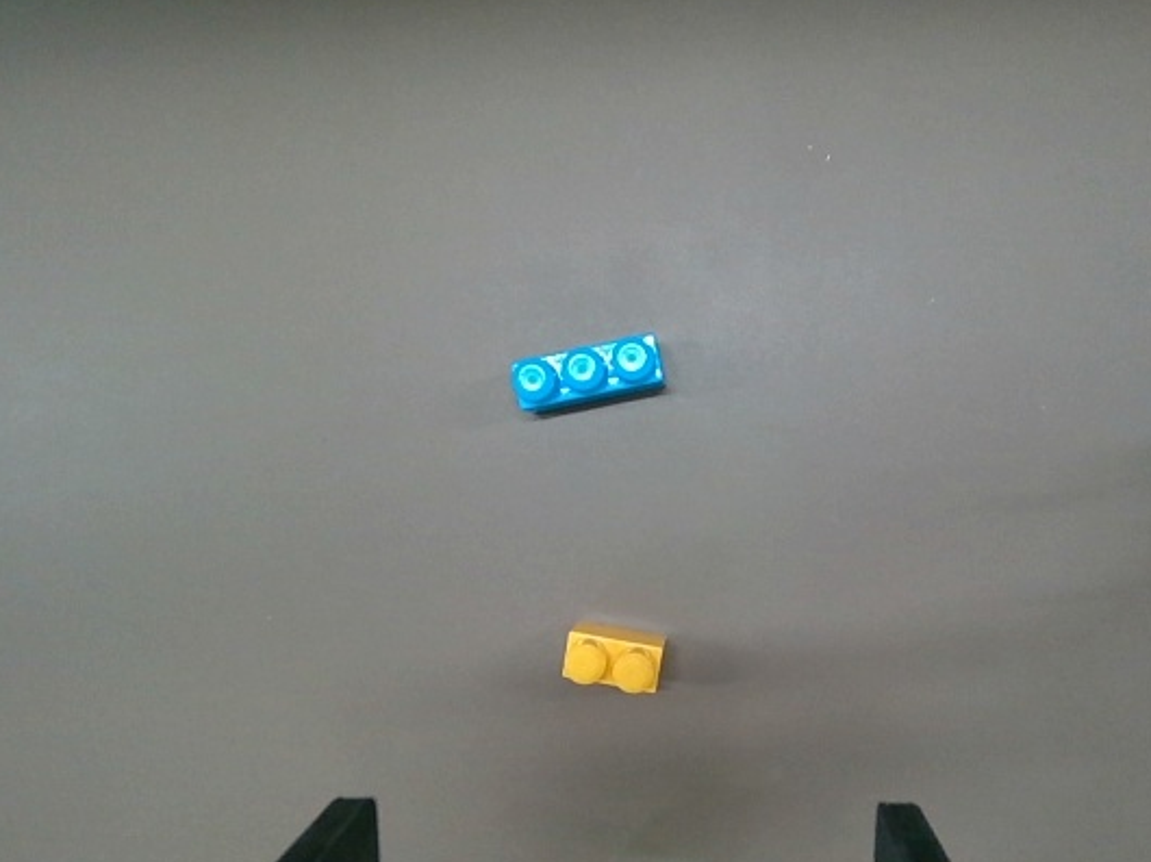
Q: Measure the width of the blue three-stud brick at [622, 368] from the image.
A: About 36 mm
Q: I need the width of the yellow block at [617, 656].
A: About 37 mm
Q: In this picture, how far from the camera is the blue three-stud brick at [622, 368]?
A: About 533 mm
